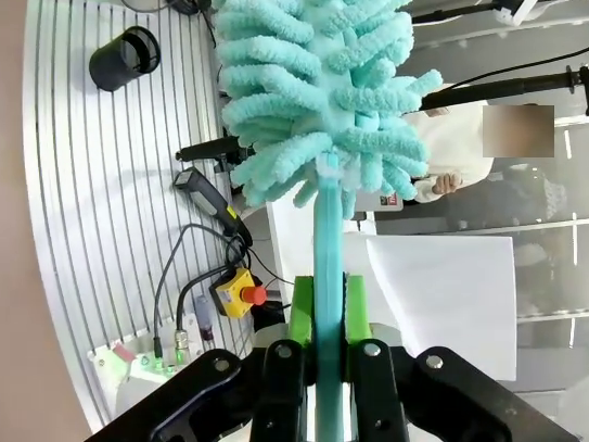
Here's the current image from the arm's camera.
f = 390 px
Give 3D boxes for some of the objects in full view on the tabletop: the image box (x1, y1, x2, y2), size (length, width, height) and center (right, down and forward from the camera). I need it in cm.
1. black cylindrical cup: [89, 26, 161, 92]; [7.9, 7.8, 9.5]; [-28.9, -25.8, 56.7] cm

